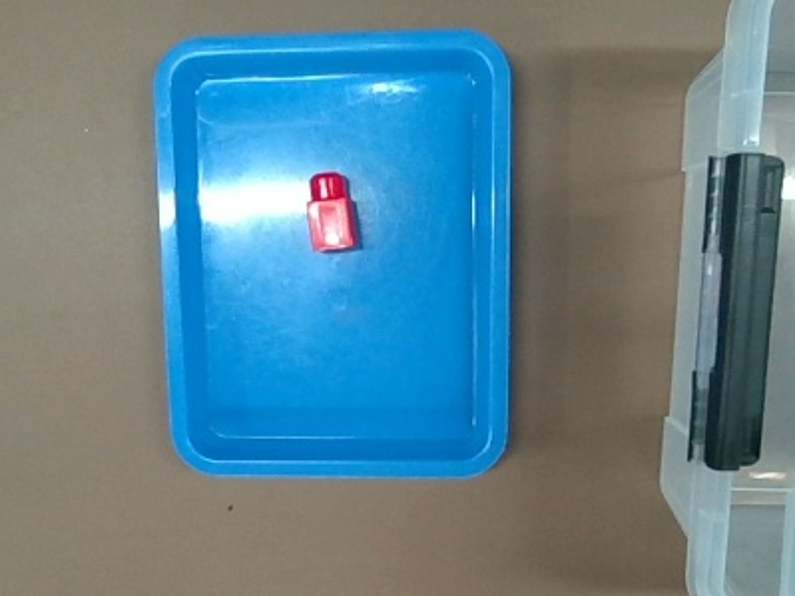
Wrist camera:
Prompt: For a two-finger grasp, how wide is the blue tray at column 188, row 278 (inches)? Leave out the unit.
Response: 10.4

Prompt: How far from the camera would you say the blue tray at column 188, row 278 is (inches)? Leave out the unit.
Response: 23.7

